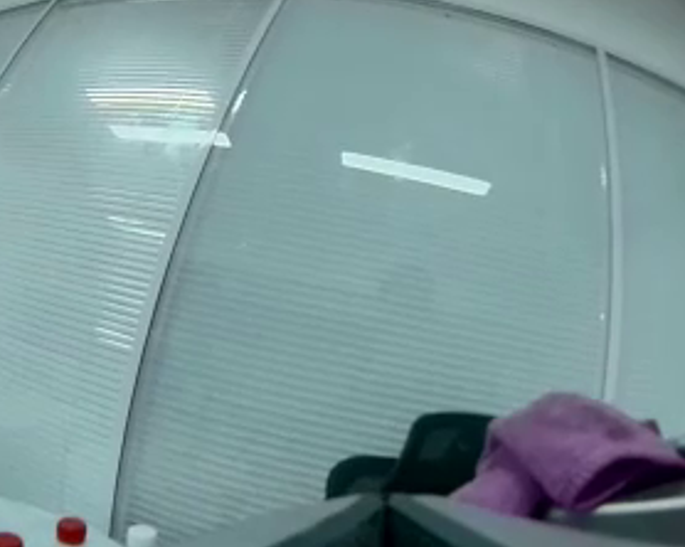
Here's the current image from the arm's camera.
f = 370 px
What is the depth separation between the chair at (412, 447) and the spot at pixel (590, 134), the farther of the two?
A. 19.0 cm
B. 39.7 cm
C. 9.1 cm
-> B
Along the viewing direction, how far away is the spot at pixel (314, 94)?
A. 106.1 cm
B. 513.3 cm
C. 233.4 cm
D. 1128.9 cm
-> A
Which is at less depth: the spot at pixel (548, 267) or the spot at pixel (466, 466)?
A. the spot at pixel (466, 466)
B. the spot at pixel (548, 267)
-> A
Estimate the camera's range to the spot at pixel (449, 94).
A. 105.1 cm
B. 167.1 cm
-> A
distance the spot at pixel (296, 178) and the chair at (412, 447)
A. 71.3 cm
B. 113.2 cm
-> A
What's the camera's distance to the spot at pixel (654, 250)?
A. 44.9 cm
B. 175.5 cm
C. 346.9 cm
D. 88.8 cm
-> D
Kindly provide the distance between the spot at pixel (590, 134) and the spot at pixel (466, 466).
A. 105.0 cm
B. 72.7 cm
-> A
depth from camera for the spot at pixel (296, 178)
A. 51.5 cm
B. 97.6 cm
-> B
